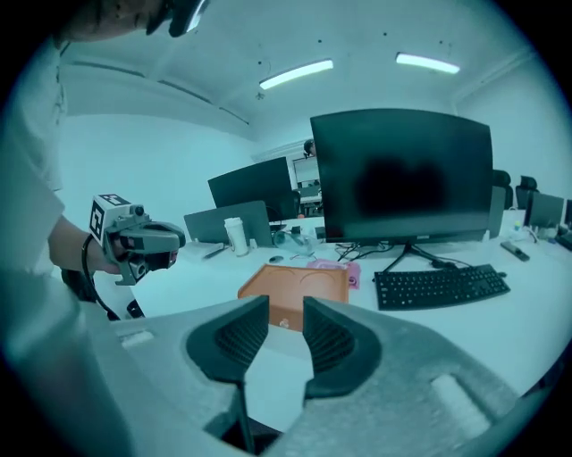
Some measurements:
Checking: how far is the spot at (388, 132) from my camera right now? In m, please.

The camera is 0.256 metres from the spot at (388, 132).

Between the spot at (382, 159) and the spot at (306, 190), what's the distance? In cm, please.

It's about 348.5 centimetres.

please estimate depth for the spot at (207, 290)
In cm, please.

42.9 centimetres, roughly.

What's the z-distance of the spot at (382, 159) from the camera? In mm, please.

287 millimetres, roughly.

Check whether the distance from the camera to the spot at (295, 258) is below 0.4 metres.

no

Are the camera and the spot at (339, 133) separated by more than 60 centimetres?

no

